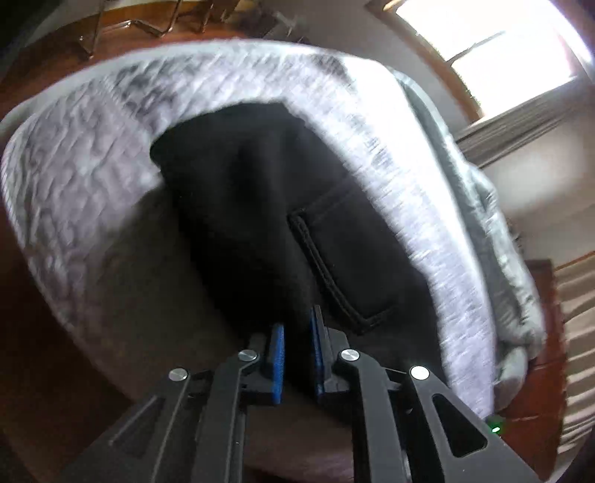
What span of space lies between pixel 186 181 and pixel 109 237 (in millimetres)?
73

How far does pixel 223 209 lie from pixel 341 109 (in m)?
0.42

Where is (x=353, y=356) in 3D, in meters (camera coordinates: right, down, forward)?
(0.020, 0.037, 0.073)

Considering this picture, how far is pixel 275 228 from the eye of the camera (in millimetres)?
124

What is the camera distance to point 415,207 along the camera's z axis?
0.47 meters

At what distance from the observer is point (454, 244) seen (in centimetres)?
66.3

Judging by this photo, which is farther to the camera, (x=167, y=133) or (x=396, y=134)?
(x=396, y=134)

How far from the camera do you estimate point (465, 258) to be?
716 mm

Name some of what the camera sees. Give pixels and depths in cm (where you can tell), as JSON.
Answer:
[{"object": "stitched pocket", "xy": [327, 268]}, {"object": "mattress", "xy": [93, 186]}, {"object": "pants", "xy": [268, 208], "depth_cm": 12.6}, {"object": "bright window", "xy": [491, 48]}]

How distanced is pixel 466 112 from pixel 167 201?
6.993 feet

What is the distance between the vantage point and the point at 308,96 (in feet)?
1.11

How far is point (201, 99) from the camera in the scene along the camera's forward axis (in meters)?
0.19

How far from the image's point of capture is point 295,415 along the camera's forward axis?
0.505ft

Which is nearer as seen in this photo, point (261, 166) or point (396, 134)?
point (261, 166)

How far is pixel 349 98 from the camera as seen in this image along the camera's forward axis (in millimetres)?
467

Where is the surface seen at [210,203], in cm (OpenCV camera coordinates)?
(-5.0, -2.8, 12.3)

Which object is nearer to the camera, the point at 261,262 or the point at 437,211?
the point at 261,262

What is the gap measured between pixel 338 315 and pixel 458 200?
3.715ft
